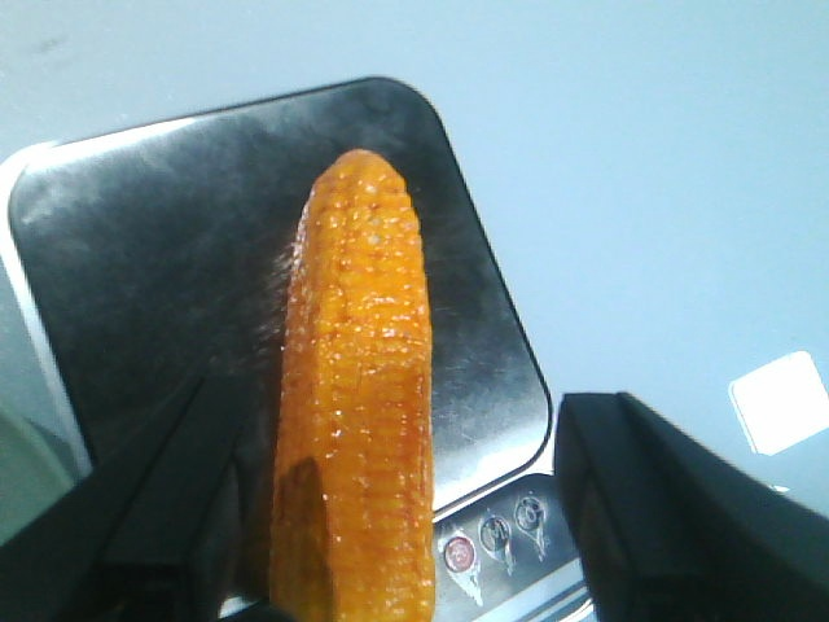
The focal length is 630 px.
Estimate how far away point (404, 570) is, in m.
0.15
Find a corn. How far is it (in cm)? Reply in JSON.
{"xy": [352, 560], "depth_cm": 14.6}
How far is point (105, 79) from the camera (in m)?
0.23
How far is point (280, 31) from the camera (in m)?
0.26
